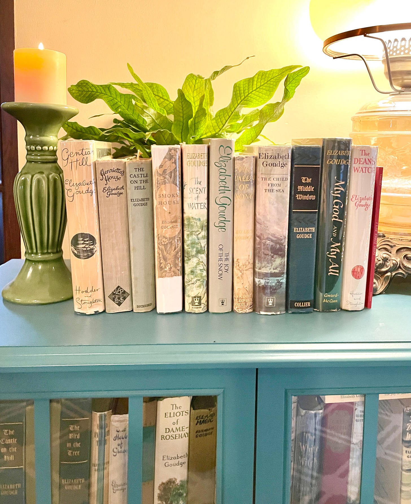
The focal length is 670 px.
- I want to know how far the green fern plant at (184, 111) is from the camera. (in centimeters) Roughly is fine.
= 83
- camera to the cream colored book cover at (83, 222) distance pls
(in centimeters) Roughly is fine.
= 80
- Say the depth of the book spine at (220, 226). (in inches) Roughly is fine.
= 32
